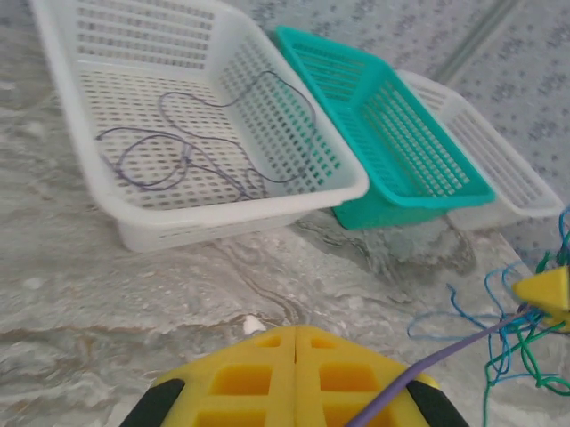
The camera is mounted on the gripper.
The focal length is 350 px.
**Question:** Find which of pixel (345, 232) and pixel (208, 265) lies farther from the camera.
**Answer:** pixel (345, 232)

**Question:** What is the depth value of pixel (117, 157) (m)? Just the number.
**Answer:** 0.361

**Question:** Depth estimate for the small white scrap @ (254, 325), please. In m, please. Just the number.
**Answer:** 0.325

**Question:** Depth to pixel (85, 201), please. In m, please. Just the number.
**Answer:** 0.323

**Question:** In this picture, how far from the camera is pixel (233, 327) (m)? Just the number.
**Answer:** 0.314

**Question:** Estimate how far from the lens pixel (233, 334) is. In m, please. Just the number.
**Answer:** 0.311

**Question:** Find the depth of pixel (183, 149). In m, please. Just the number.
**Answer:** 0.413

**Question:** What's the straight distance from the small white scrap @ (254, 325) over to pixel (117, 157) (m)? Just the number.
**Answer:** 0.222

